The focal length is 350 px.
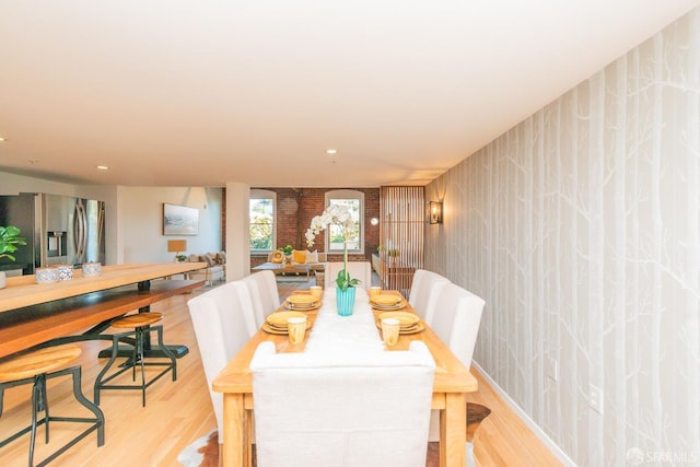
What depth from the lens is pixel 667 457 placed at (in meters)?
1.42

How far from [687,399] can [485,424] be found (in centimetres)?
132

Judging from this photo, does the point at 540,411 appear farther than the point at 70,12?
Yes

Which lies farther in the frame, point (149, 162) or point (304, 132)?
point (149, 162)

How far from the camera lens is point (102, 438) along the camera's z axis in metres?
2.17

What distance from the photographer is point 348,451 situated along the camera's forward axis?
3.46 feet

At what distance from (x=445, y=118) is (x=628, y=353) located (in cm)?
182

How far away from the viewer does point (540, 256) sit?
2.36 metres

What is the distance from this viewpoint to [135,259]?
7566mm

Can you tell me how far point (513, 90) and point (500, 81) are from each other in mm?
170

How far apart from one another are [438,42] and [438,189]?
3878 mm

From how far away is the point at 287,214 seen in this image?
1172cm

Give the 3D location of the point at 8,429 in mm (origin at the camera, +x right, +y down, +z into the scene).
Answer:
(-2264, 1297, 2348)

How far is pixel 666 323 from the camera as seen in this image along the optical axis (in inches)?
56.0

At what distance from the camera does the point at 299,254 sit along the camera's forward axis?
10.1m

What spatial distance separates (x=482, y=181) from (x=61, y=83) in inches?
130

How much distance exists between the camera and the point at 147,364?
11.3 ft

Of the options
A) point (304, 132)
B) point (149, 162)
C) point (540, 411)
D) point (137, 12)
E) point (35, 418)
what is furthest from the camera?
point (149, 162)

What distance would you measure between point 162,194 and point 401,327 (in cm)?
837

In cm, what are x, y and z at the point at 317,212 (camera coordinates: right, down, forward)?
(-106, -68, 1163)

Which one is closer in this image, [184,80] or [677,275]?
[677,275]

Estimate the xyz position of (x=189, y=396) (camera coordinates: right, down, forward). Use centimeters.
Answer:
(-128, 130, 282)

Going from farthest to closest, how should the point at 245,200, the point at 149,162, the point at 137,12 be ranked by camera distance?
the point at 245,200, the point at 149,162, the point at 137,12
